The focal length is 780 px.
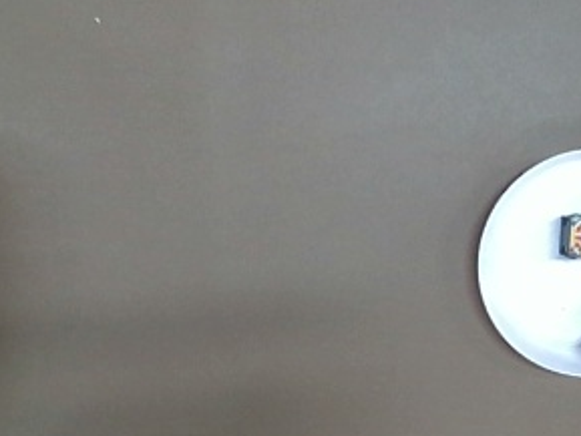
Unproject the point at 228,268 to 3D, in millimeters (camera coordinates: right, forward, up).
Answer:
(-51, 649, -43)

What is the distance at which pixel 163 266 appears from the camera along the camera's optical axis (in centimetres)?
65.3

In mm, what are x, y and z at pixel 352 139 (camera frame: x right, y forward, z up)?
(52, 637, 63)

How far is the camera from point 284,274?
0.645m

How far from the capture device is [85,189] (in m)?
0.654

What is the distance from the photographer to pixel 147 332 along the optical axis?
0.656 metres

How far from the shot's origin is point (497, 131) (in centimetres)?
62.8

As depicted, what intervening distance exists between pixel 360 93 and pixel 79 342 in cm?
31.3

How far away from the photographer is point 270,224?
2.114ft

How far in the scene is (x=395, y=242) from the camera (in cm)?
63.8

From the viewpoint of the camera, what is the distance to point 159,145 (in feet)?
2.126

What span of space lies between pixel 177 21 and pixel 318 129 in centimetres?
14.3

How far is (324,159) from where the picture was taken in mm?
639

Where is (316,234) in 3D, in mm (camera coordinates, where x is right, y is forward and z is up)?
(22, 642, -14)

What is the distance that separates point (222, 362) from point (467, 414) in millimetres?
211

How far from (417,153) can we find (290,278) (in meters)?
0.146

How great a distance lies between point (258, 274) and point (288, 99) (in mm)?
145

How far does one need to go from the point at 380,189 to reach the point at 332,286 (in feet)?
0.292
